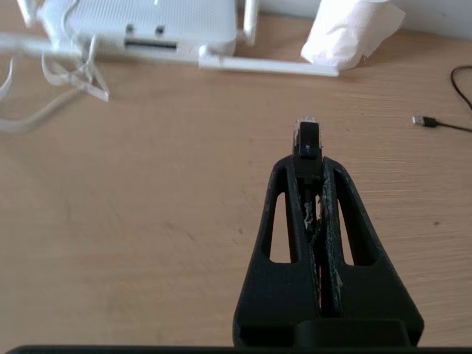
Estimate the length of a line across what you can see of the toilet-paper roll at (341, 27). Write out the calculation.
Actual span ≈ 8.4 cm
Edges: (316, 18), (380, 43)
Span in the image = √((380 - 316)² + (43 - 18)²) = 69 px
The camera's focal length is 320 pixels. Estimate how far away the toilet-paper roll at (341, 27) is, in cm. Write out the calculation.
Distance = focal length · actual span / span in the image = 320 · 8.4 / 69 = 39.0 cm
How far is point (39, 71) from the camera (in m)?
0.341
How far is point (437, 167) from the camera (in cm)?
37.0
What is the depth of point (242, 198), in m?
0.301
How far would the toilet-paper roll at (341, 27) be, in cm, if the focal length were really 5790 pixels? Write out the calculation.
Distance = focal length · actual span / span in the image = 5790 · 8.4 / 69 = 704.9 cm
